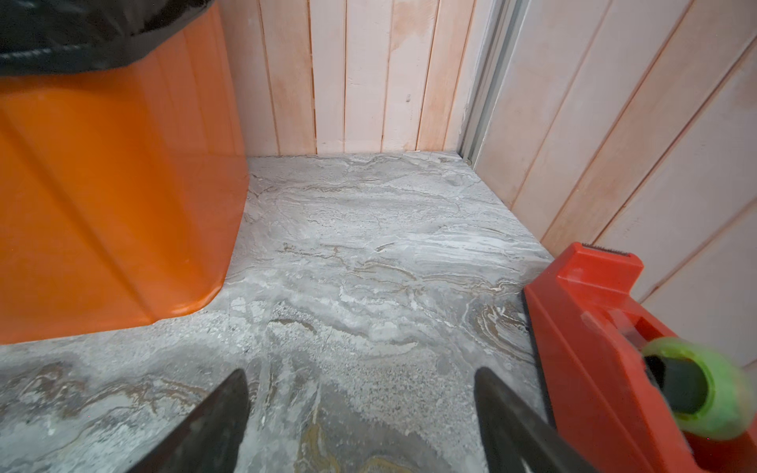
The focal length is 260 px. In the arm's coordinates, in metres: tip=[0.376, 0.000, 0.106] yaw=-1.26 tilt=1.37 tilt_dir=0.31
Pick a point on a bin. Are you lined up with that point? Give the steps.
Bin: pixel (124, 164)
Spot straight below the gripper: (353, 462)
Gap right in the picture ≈ -0.119 m
Gap up in the picture ≈ 0.084 m
Picture right, in the arm's axes = (cos(yaw), sin(yaw)) = (cos(-1.26), sin(-1.26)) = (0.306, -0.952)
Picture up, in the arm's axes = (-sin(yaw), cos(yaw)) = (0.952, 0.306)
Move = gap right * picture right + gap up * picture up = -0.119 * (0.306, -0.952) + 0.084 * (0.952, 0.306) = (0.044, 0.139) m
New position = tip + move = (0.376, 0.000) + (0.044, 0.139) = (0.420, 0.139) m
Length of the move = sqrt(0.044^2 + 0.139^2) = 0.146 m
Lined up (within 0.02 m)? 0.146 >= 0.02, so no
